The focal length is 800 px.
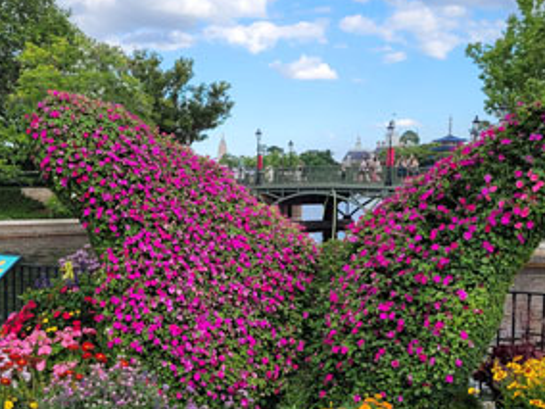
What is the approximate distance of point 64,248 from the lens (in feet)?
113

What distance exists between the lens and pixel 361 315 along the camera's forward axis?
492 centimetres

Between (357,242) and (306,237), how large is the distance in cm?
54

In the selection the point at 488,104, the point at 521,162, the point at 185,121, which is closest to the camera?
the point at 521,162

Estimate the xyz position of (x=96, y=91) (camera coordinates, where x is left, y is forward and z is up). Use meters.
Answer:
(8.33, 37.80, 5.34)

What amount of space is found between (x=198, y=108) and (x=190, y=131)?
1803mm

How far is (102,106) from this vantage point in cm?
554

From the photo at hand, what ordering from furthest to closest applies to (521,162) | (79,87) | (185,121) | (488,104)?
1. (185,121)
2. (488,104)
3. (79,87)
4. (521,162)

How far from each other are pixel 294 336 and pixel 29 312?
2.39m

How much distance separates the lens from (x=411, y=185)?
5.34 metres

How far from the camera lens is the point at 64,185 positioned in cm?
523

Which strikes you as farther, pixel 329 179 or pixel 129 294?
pixel 329 179

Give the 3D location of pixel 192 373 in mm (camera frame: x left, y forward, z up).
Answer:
(496, 4881, -1051)

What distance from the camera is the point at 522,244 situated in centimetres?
486

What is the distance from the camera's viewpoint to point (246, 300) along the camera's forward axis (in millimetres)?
5210

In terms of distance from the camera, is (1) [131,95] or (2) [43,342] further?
(1) [131,95]

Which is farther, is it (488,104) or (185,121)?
(185,121)

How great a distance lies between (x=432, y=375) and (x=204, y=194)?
1941mm

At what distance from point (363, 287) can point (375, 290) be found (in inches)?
4.0

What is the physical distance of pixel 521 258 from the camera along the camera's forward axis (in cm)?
485

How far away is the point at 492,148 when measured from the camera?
4886 mm

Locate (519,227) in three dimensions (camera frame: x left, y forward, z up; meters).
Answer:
(-1.41, 4.72, -0.14)

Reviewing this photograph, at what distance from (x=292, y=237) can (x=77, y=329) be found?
1.73m
